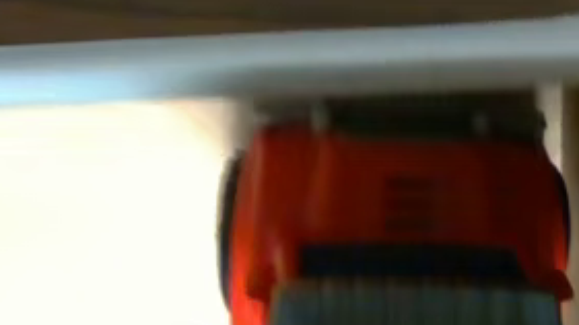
### Give me the depth of the point at (118,278). (in cm) Tell me briefly.
15.8 cm, roughly.

### Give me the range from the camera to the point at (23,315). (in cm) Answer in a sentence.
It's roughly 16.2 cm from the lens.

### Please tell me the depth of the point at (225,122) as seen from the camera. (in cm) Tell me briefly.
Close to 14.6 cm.

### Depth reading at the point at (5,182) (cm)? Tell me briefly.
Approximately 15.6 cm.

### Give the 3D distance separating the point at (23,315) and the point at (225,122). (in cm) Answer in a sentence.
That's roughly 6.6 cm.

### Depth of the point at (122,13) from the viewer (cm)? Answer in a sentence.
I'd estimate 14.7 cm.

